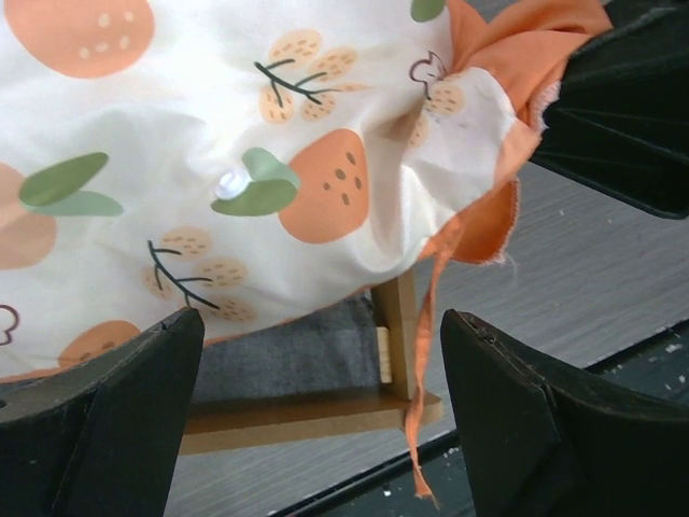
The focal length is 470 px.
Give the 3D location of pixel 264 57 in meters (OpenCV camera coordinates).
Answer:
(-0.026, -0.064, 0.147)

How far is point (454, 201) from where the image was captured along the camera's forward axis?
135mm

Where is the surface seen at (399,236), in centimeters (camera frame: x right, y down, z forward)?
(1.6, -0.6, 13.6)

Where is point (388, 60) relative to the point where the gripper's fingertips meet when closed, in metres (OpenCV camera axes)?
(0.021, -0.089, 0.016)

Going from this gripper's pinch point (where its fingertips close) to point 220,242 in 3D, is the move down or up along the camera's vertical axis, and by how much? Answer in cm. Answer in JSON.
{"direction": "up", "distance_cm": 2.3}

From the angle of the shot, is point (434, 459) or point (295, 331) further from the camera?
point (434, 459)

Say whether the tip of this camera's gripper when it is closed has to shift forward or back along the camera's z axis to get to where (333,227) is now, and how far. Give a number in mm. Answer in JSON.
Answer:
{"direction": "back", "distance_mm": 19}

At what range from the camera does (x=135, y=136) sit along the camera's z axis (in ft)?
0.439

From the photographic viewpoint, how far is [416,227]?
136 mm

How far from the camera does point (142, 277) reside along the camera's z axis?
0.483 feet

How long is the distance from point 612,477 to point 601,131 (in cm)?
11.1

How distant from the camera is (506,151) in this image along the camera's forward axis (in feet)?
0.428

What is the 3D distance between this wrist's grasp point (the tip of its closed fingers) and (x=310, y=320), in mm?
114

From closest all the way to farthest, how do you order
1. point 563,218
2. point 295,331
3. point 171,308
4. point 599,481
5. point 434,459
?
point 599,481 < point 171,308 < point 295,331 < point 434,459 < point 563,218

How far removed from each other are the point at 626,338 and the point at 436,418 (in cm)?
25.5

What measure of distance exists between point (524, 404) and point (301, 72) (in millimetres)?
119

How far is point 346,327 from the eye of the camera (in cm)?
26.2

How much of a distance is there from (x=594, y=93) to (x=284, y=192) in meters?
0.092

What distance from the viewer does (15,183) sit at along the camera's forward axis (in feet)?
0.420

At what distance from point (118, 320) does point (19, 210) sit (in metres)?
0.045

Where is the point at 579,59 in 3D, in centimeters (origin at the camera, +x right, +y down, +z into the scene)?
(6.5, -5.5, 12.9)

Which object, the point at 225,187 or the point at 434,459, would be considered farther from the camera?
the point at 434,459

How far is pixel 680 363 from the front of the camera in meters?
0.417

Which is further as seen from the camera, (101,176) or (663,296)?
(663,296)

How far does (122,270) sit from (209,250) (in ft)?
0.108

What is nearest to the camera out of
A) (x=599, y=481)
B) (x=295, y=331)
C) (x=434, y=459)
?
(x=599, y=481)

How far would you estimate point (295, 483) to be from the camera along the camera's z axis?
0.324 meters
